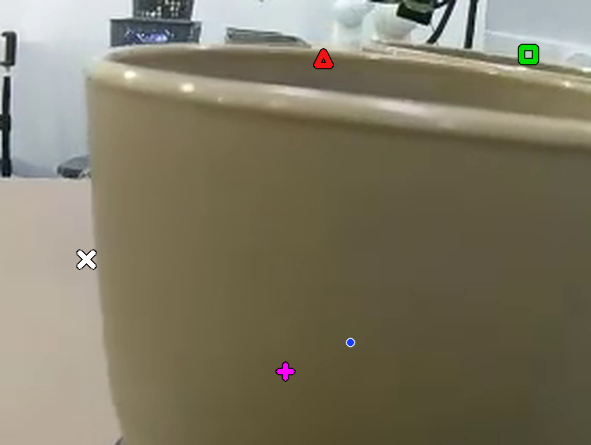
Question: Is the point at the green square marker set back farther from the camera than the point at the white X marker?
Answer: Yep

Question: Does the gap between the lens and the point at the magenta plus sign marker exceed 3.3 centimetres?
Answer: Yep

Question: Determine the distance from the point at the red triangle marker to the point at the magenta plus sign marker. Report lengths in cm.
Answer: 5.3

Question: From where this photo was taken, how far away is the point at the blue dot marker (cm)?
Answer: 6.7

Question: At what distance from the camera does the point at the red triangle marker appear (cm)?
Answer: 10.7

